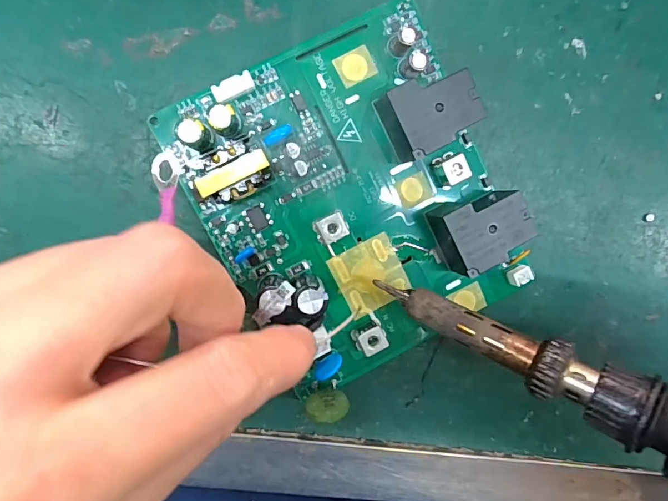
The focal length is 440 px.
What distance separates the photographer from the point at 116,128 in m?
0.167

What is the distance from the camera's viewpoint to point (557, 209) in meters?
0.192

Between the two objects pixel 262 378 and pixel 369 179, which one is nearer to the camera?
pixel 262 378

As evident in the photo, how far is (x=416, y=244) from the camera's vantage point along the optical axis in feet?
0.601

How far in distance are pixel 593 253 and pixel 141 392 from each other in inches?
7.52

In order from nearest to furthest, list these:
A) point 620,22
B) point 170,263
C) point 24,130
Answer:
point 170,263 → point 24,130 → point 620,22

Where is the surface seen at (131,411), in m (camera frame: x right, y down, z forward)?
(-0.037, 0.029, 0.081)

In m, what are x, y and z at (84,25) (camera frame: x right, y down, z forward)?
(-0.092, -0.083, 0.162)

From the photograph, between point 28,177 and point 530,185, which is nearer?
point 28,177

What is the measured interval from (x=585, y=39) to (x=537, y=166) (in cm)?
5.7

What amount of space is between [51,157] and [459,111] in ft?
0.500

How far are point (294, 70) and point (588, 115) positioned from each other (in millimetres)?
128

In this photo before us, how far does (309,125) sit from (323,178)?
2.1 cm

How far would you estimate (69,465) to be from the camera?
0.240 feet

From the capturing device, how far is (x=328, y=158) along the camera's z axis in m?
0.174

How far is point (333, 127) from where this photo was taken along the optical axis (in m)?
0.173

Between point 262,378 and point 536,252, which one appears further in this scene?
point 536,252

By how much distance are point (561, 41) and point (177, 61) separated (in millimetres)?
158

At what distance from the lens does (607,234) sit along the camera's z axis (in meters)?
0.195

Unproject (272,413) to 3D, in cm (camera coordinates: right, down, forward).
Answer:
(-2.6, 6.9, 18.9)

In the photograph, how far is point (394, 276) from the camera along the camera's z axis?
18.3cm

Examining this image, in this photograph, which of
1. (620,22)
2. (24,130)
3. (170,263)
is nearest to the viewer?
(170,263)

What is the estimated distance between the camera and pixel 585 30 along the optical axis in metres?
0.184
